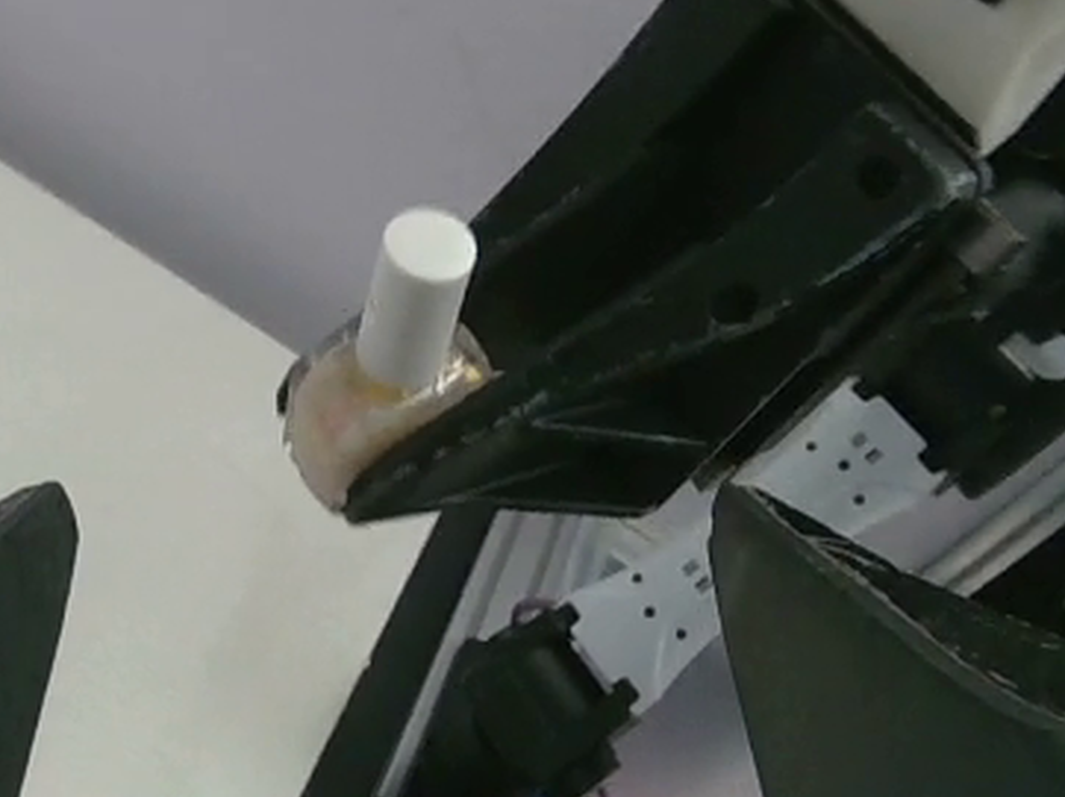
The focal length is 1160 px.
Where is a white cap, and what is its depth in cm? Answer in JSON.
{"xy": [425, 269], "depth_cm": 18.4}
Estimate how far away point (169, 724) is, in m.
0.613
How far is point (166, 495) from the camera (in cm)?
71.7
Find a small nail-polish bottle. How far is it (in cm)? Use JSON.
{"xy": [389, 372], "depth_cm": 20.2}
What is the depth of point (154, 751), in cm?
59.8
